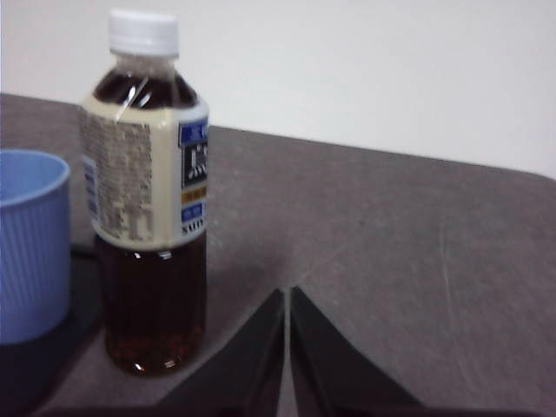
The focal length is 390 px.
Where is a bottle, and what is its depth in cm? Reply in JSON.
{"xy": [143, 121], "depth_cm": 17.5}
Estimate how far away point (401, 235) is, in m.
0.447
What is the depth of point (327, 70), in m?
0.644
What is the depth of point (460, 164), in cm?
69.7
